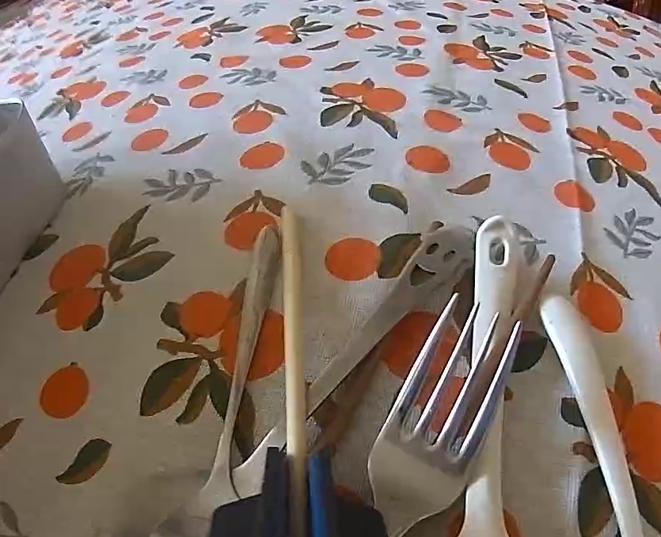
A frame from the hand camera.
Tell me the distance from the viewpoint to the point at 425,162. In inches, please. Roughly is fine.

about 9 in

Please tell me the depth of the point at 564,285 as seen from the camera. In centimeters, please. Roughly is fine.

about 17 cm

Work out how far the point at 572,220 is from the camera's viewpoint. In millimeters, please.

about 192 mm

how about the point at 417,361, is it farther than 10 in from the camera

no

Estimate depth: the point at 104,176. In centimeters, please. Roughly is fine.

about 23 cm

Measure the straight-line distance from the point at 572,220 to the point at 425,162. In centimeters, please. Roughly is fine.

about 7 cm

